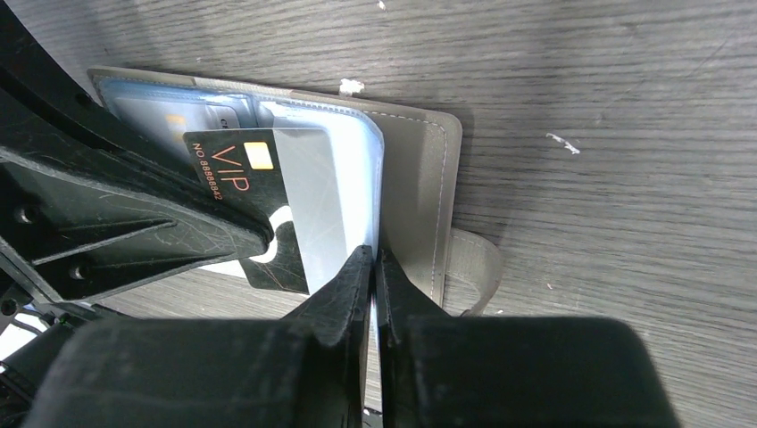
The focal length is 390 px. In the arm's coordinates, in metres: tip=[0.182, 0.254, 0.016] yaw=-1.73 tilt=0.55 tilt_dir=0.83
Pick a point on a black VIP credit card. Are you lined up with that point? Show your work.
Black VIP credit card: at (235, 158)
Spot straight below the gripper: (381, 248)
Error right in the image ≈ -0.051 m
Error up in the image ≈ 0.035 m
Image right, in the arm's axes = (cos(yaw), sin(yaw)) = (cos(-1.73), sin(-1.73)) = (-0.159, -0.987)
Image up, in the arm's axes = (-sin(yaw), cos(yaw)) = (0.987, -0.159)
Move = error right · image right + error up · image up = -0.051 · (-0.159, -0.987) + 0.035 · (0.987, -0.159) = (0.043, 0.045) m
New position = tip + move = (0.182, 0.254) + (0.043, 0.045) = (0.225, 0.299) m
Length of the move = √(0.043² + 0.045²) = 0.062 m
Lined up (within 0.02 m)? 0.062 ≥ 0.02, so no
